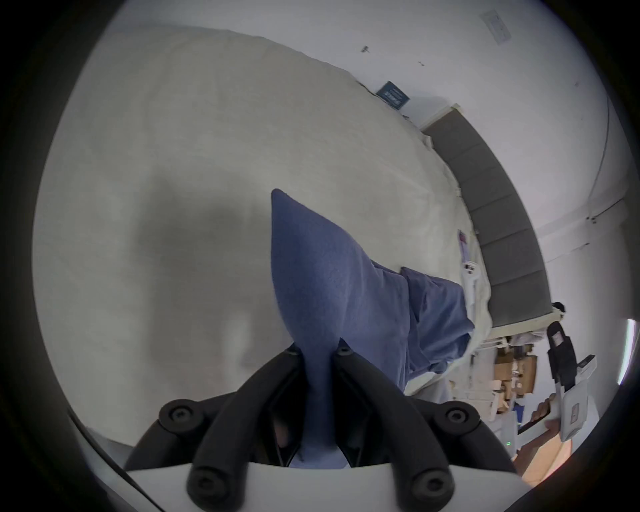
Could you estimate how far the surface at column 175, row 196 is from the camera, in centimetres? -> 14.2
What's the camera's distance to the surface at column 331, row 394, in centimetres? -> 8.0
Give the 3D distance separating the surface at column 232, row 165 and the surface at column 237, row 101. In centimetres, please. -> 14.2
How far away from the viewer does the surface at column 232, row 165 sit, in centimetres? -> 18.4
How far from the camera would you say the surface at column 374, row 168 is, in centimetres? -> 34.7
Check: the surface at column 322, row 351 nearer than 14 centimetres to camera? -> yes
